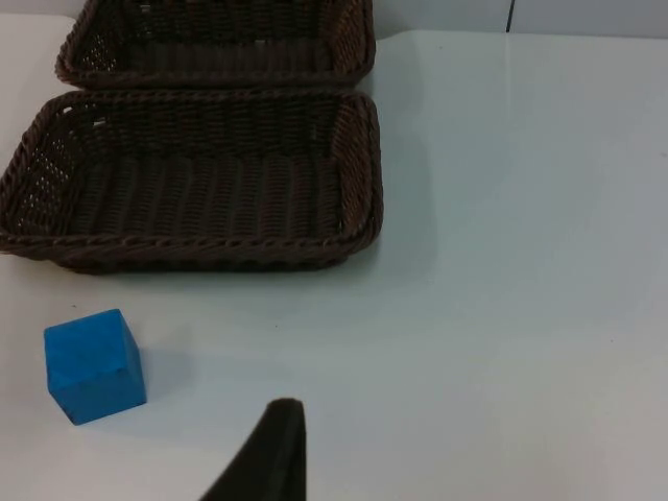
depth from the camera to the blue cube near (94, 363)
approximately 0.406 m
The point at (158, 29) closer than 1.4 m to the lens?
yes
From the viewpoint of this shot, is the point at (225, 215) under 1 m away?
yes
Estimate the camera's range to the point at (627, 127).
approximately 0.613 m
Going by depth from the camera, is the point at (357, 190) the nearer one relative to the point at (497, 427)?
no
